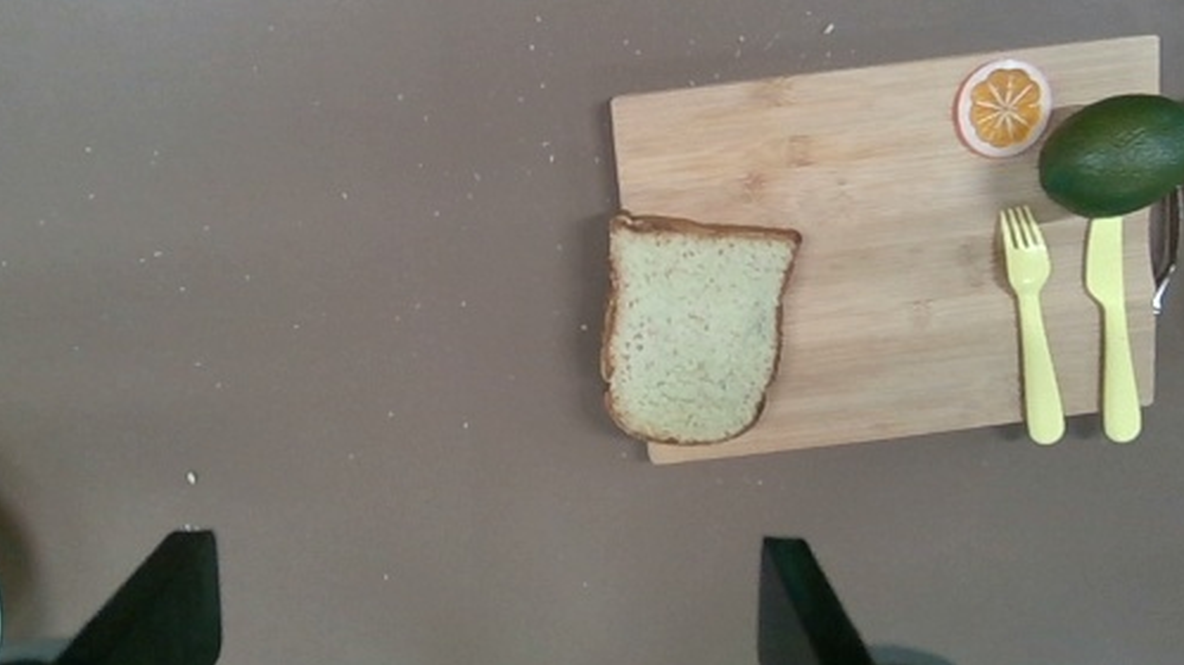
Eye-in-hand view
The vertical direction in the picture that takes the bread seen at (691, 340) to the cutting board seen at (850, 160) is up.
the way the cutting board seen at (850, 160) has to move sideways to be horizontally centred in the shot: left.
